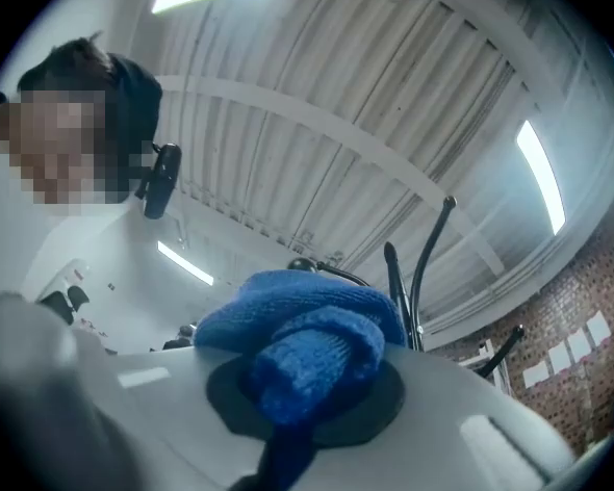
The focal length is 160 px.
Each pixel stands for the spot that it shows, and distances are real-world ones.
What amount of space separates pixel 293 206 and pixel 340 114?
40.62 inches

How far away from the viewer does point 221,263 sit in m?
2.927

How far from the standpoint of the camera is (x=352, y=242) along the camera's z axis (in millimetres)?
1856

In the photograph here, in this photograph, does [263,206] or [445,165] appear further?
[263,206]

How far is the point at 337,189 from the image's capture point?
1.513 m

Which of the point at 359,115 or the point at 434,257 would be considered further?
the point at 434,257

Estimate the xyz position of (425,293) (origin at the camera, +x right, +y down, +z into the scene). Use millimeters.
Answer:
(1849, 754, 2044)

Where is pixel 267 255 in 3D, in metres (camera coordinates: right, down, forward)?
(-0.504, 0.127, 1.998)

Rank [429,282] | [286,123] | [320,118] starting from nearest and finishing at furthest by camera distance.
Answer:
[320,118], [286,123], [429,282]

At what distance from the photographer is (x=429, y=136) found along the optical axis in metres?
0.961

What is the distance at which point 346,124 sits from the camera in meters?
0.935

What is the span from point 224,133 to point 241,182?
591 mm

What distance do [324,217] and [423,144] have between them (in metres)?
1.215

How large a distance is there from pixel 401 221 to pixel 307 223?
1051 mm

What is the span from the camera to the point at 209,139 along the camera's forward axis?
148.0 cm

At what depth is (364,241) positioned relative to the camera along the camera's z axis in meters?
1.795

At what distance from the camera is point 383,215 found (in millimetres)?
1533

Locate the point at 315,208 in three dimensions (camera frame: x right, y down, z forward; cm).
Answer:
(9.7, -40.9, 170.9)

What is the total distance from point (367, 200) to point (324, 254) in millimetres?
915

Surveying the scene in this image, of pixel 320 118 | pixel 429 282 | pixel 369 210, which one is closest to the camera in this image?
pixel 320 118

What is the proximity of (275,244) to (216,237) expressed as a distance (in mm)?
789

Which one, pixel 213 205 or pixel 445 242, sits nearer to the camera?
pixel 445 242

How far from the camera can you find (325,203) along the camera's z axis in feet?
5.378
